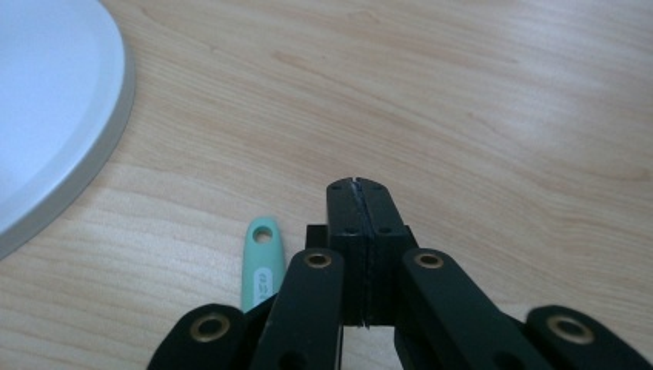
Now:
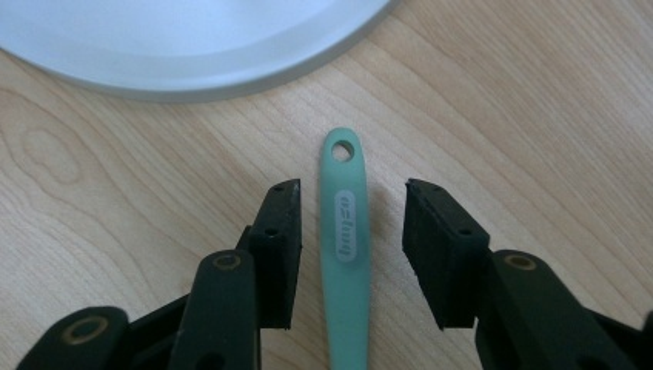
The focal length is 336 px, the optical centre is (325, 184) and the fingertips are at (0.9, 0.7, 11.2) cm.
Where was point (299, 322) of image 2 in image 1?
out of view
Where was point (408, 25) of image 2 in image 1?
[125, 163]
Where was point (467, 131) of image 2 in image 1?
[200, 218]
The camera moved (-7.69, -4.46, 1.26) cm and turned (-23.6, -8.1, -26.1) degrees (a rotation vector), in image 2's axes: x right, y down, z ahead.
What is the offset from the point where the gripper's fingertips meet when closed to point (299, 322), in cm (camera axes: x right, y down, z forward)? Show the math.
In image 1: out of view, so can't triangulate
Depth ≈ 12.3 cm
Right of the camera = (x - centre x) × depth / focal length = (299 - 325) × 12.3 / 336 = -1.0 cm
Down from the camera = (y - centre y) × depth / focal length = (322 - 184) × 12.3 / 336 = 5.1 cm
Offset = (right, down, depth) - fingertips = (-1.0, 5.1, 12.3) - (0.9, 0.7, 11.2) = (-1.9, 4.4, 1.1) cm
Is that point where the fingertips would close? no
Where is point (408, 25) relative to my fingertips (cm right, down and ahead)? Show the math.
In image 1: (125, 163)
Lens distortion: small
Corrected for the turn = (125, 163) rotated by (23.6, 8.1, 26.1) degrees = (221, -66)
Disparity in x = 221 - 408 = -187 px
Pixels from centre = 221 - 325 = -104 px
Depth = (focal length × move right - pixels from centre × move ahead) / disparity = (336 × (-7.69) - (-104) × 1.26) / (-187) = (-2583.84 - (-131.04)) / (-187) = -2452.8 / (-187) = 13.1 cm
Right of the camera = (x - centre x) × depth / focal length = (408 - 325) × 13.1 / 336 = 3.2 cm
Down from the camera = (y - centre y) × depth / focal length = (25 - 184) × 13.1 / 336 = -6.2 cm
Offset = (right, down, depth) - fingertips = (3.2, -6.2, 13.1) - (0.9, 0.7, 11.2) = (2.3, -6.9, 1.9) cm
Is that point where the fingertips would close? no
